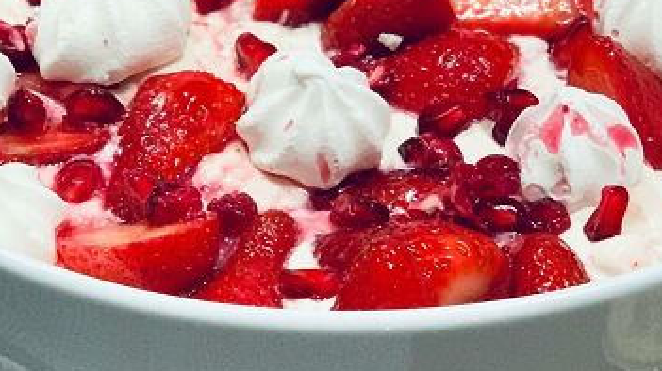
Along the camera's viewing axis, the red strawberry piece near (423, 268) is 46 centimetres out.
